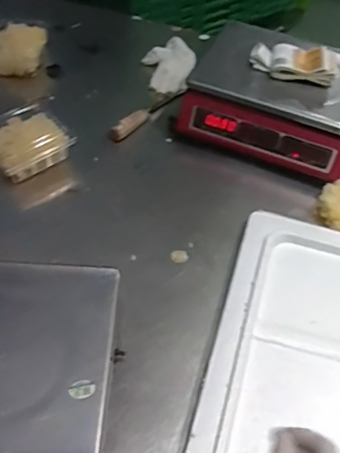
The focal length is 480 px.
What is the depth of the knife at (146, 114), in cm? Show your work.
Edge pixels: (114, 142), (184, 89)
Physical span parallel to the image plane ≈ 16.0 cm
Apparent span = √((184 − 114)² + (142 − 89)²) = 88 px
Depth = focal length × physical span / apparent span = 480 × 16.0 / 88 = 87.3 cm
